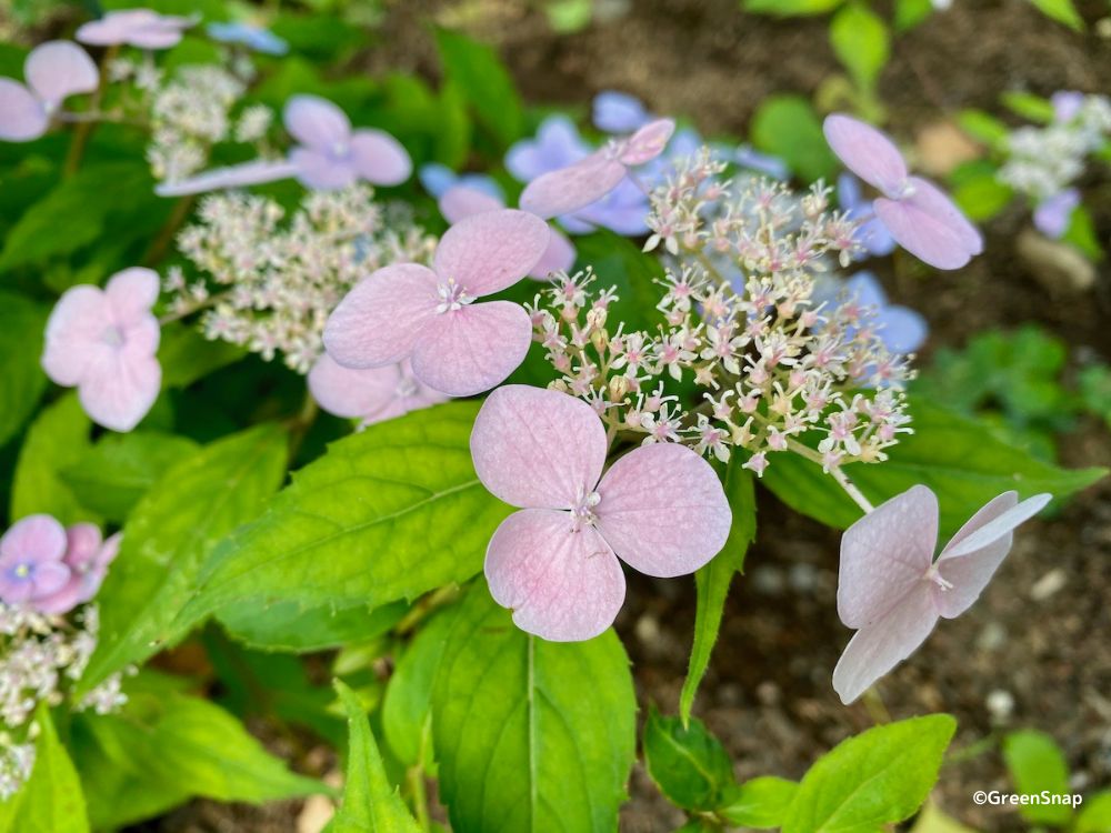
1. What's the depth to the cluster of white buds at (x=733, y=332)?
17.5 centimetres
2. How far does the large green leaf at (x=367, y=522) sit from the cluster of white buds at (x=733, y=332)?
5.4 centimetres
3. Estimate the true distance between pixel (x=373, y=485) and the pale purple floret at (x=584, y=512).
3.4 centimetres
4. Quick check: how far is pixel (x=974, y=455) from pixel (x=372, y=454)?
8.8 centimetres
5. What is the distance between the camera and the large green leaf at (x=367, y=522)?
17.5 centimetres
